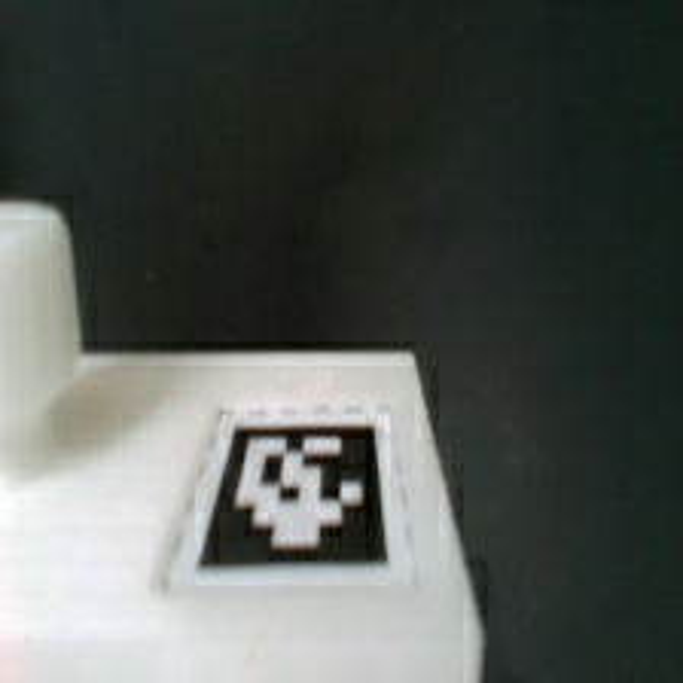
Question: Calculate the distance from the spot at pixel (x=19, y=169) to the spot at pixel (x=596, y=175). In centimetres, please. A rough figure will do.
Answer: The distance is about 15 cm.

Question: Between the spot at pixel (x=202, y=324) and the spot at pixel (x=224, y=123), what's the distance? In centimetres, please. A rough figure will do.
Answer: Approximately 3 cm.

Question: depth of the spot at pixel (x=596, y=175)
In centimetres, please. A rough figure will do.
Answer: I'd say 13 cm.

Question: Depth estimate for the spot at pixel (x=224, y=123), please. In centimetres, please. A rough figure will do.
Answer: The depth is 12 cm.

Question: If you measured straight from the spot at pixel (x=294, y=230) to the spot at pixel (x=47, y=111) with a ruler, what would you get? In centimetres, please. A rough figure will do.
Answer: 6 cm

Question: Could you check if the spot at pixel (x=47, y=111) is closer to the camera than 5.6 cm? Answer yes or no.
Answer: No

